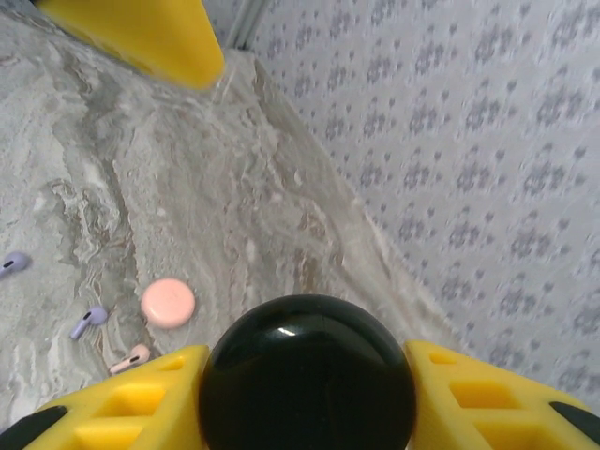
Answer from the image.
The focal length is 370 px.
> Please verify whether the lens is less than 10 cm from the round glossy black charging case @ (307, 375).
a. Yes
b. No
a
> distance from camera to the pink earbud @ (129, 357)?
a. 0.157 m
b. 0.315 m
b
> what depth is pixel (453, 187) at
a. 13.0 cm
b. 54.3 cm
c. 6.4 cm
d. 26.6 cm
b
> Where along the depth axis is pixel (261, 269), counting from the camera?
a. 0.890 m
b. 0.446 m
b
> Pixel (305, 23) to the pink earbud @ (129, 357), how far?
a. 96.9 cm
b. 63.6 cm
b
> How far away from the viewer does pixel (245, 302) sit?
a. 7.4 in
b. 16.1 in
b
